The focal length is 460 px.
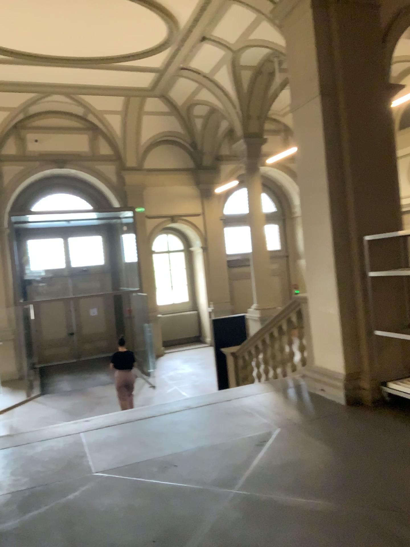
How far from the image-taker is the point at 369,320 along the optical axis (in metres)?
4.68

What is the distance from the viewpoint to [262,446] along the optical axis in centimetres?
372

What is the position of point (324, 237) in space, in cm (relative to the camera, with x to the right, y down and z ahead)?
(125, -37, 487)

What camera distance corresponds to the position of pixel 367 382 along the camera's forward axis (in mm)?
4664

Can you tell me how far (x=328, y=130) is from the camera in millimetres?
4691

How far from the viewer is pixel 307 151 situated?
4.80 meters

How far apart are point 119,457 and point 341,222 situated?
3014 mm

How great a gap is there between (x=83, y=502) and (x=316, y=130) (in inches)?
155

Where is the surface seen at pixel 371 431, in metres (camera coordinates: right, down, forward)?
(1.38, 1.33, 3.84)

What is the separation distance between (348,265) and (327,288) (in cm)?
44

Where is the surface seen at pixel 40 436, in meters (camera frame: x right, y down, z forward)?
(-1.59, 1.57, 4.43)

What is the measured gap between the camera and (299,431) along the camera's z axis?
3.96 metres

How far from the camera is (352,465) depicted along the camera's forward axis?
326 cm

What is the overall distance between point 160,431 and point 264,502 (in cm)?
158

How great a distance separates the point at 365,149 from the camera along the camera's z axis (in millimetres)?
4598

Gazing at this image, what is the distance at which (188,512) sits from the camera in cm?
282

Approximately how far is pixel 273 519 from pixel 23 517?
1.59 metres
